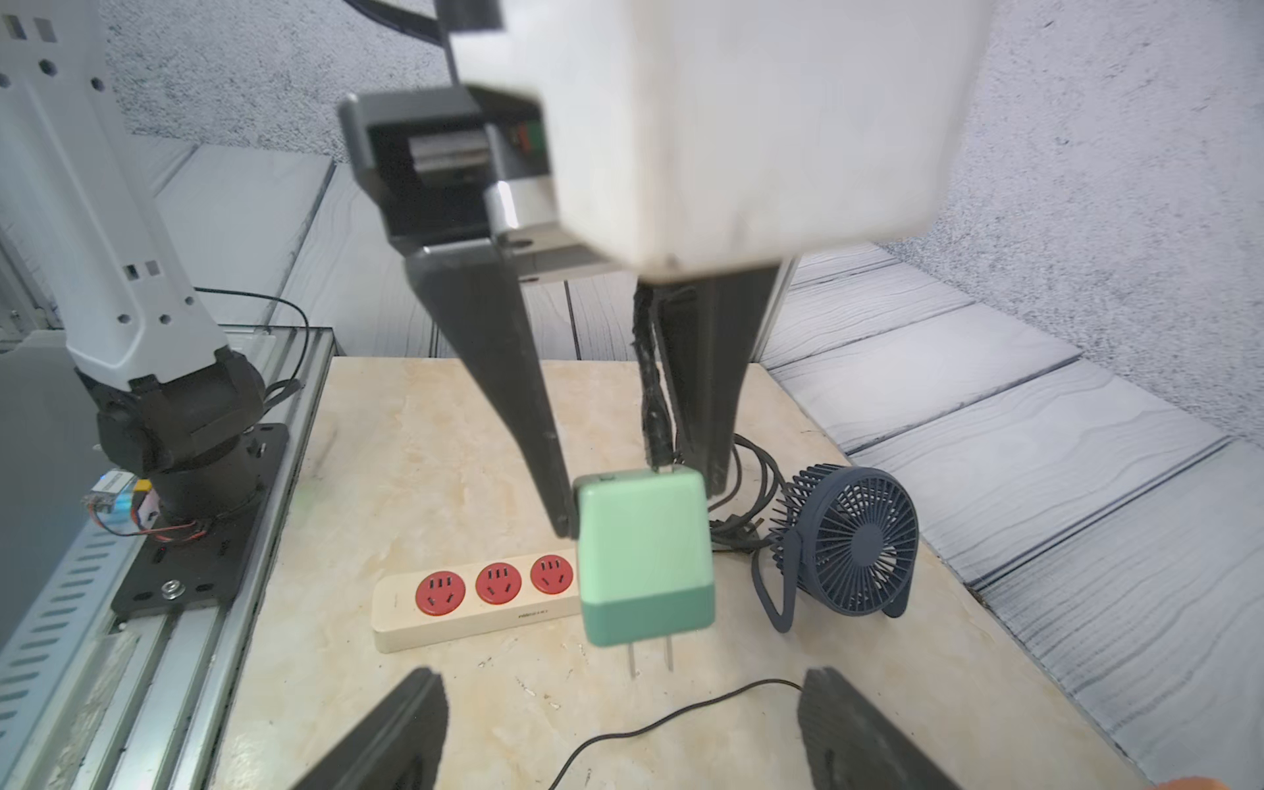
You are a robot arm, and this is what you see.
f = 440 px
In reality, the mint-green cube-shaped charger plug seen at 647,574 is 39 mm wide.
